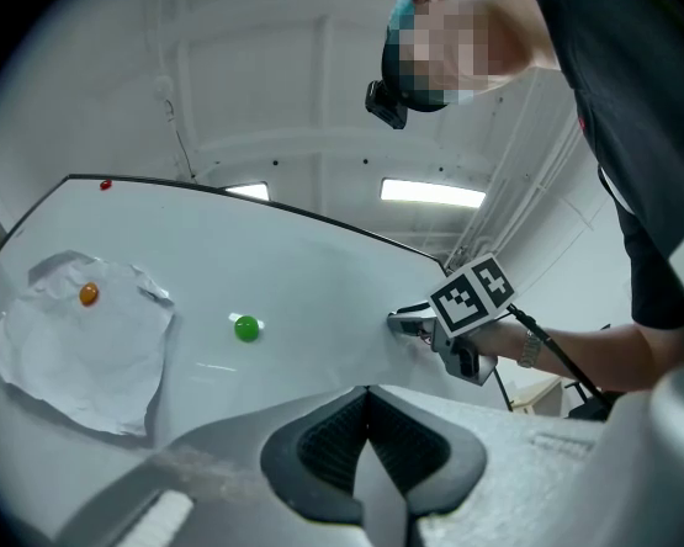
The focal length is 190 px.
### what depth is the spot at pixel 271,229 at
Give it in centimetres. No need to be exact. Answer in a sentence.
The distance from the camera to the spot at pixel 271,229 comes out to 36 centimeters.

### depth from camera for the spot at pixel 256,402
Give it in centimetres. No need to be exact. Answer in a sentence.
The camera sees the spot at pixel 256,402 at a depth of 16 centimeters.

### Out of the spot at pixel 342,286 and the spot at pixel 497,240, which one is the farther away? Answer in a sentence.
Checking the spot at pixel 342,286 against the spot at pixel 497,240, the farther from the camera turns out to be the spot at pixel 497,240.

